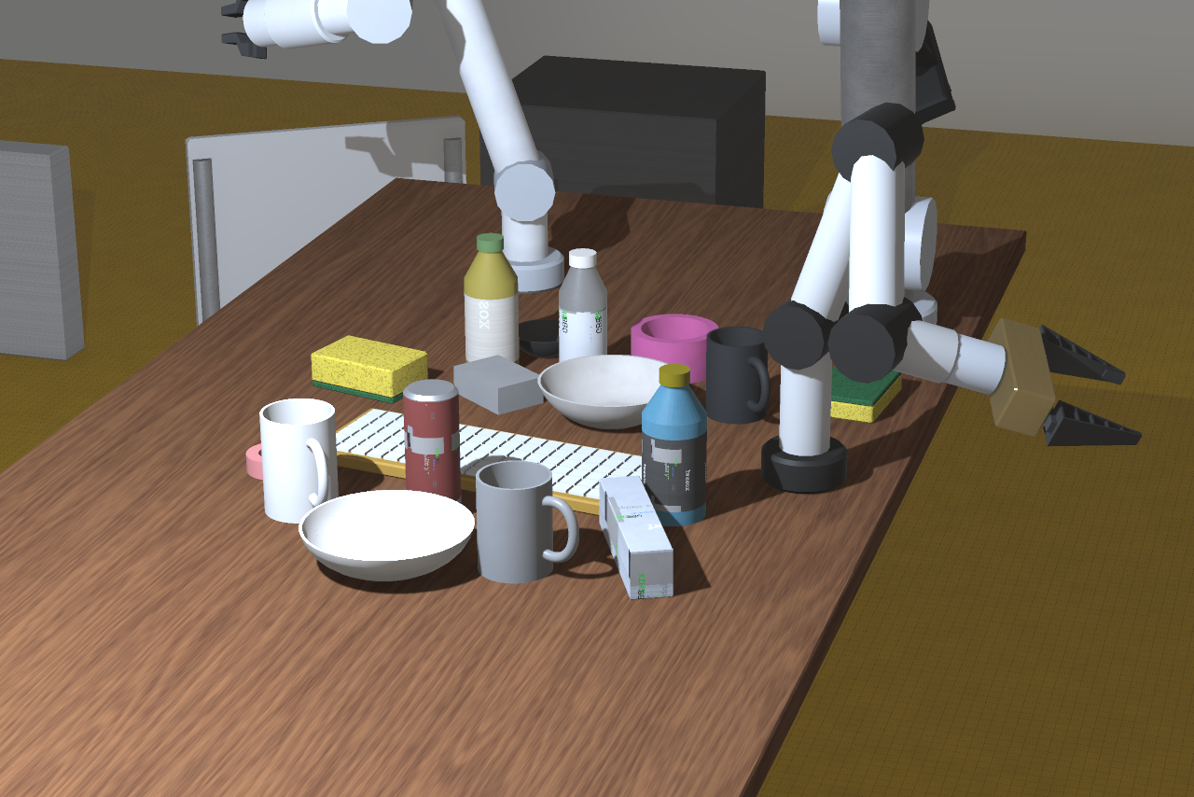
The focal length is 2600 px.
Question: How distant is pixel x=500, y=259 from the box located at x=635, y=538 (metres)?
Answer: ~0.58 meters

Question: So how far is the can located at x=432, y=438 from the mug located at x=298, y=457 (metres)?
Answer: ~0.13 meters

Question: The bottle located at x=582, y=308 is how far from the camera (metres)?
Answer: ~2.83 meters

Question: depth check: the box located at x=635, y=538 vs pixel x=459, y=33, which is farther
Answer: Pixel x=459, y=33

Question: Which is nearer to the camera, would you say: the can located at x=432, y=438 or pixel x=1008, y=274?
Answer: The can located at x=432, y=438

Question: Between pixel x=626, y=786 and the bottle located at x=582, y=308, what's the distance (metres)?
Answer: ~0.88 meters

